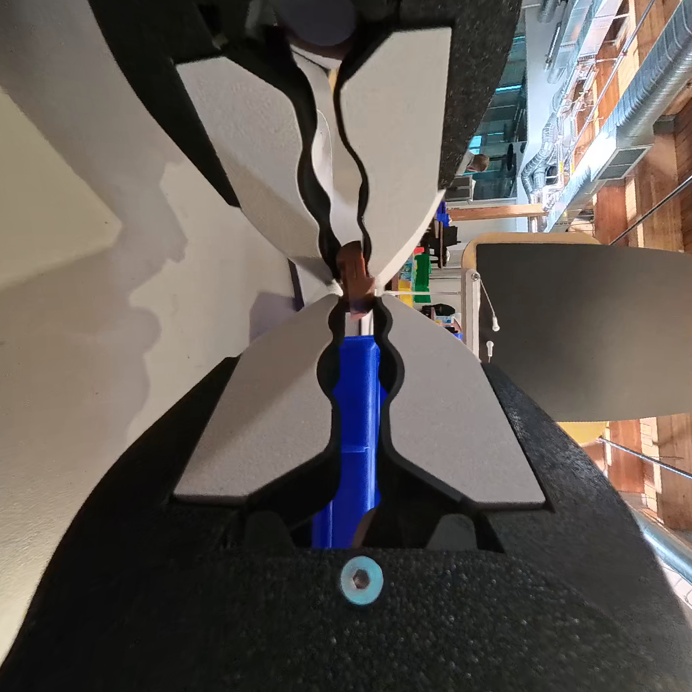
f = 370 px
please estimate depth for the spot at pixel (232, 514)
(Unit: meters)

0.064 m.

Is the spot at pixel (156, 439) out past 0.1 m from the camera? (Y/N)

N.

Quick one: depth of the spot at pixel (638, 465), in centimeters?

478.1 cm.

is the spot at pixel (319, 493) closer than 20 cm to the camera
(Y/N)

Y.

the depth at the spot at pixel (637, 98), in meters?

3.061 m.

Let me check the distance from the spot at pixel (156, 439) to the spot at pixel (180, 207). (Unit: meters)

0.134 m.

